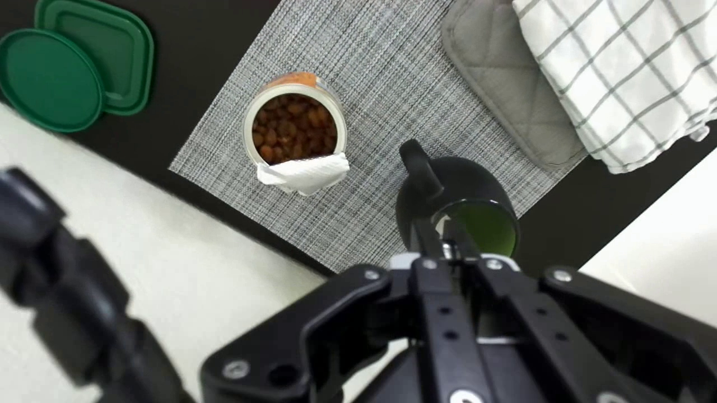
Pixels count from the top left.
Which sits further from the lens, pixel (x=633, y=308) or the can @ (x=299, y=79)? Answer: The can @ (x=299, y=79)
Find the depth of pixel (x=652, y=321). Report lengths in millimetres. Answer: ~101 mm
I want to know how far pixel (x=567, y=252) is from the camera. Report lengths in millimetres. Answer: ~485 mm
